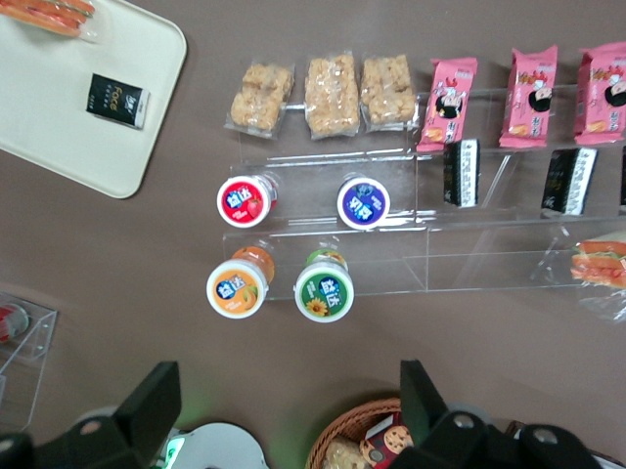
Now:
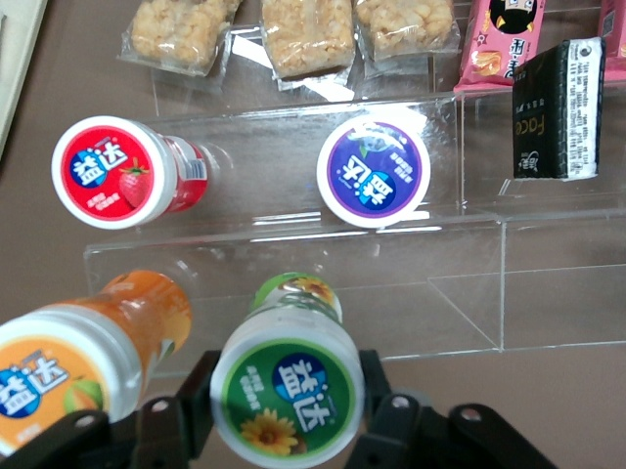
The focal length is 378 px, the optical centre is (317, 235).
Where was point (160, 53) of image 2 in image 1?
[248, 124]
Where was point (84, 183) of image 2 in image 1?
[231, 206]
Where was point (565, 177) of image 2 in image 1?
[460, 206]
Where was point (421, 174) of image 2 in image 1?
[385, 205]
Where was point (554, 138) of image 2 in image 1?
[455, 186]
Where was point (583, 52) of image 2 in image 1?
[468, 146]
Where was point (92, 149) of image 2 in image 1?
[236, 191]
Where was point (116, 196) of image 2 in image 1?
[246, 212]
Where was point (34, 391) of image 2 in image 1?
[233, 289]
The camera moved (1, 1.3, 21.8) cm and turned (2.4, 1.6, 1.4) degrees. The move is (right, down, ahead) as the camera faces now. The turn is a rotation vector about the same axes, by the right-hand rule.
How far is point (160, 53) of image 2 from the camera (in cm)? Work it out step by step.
Match in image 1: (248, 124)
Lens distortion: small
Corrected for the turn = (248, 124) rotated by (-2.4, -1.6, -1.4) degrees = (235, 142)
Parallax in y = 142 - 53 = 89 px
Pixels from centre = 142 - 235 = -93 px
Depth = (focal length × move down - pixels from centre × move ahead) / parallax = (378 × 1.3 - (-93) × 21.8) / 89 = (491.4 - (-2027.4)) / 89 = 2518.8 / 89 = 28.3 cm
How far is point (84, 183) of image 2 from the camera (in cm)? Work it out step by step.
Match in image 1: (231, 206)
Lens distortion: small
Corrected for the turn = (231, 206) rotated by (-2.4, -1.6, -1.4) degrees = (220, 224)
Parallax in x = 220 - 84 = 136 px
Pixels from centre = 220 - 317 = -97 px
Depth = (focal length × move right - pixels from centre × move ahead) / parallax = (378 × 1 - (-97) × 21.8) / 136 = (378 - (-2114.6)) / 136 = 2492.6 / 136 = 18.3 cm
